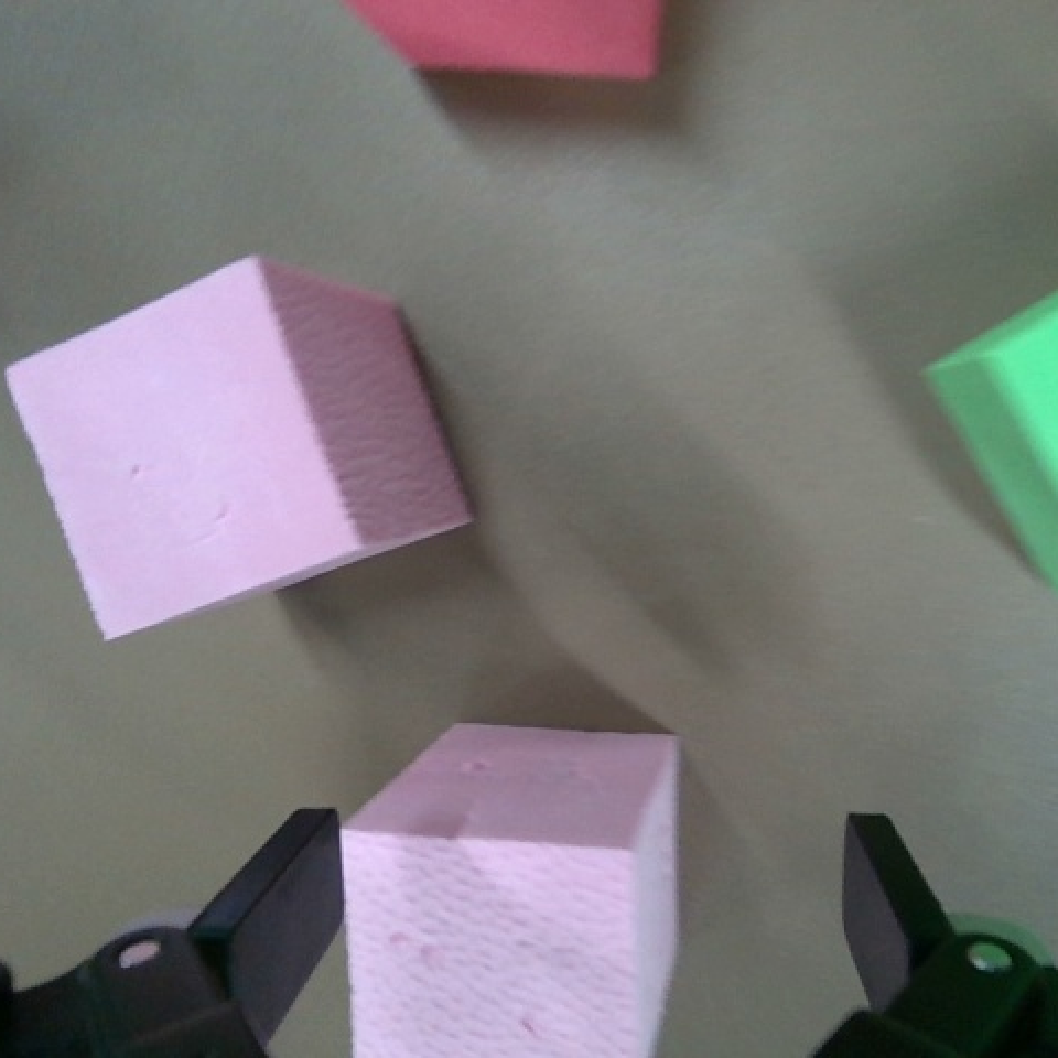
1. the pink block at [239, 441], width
I'd estimate 0.083m.
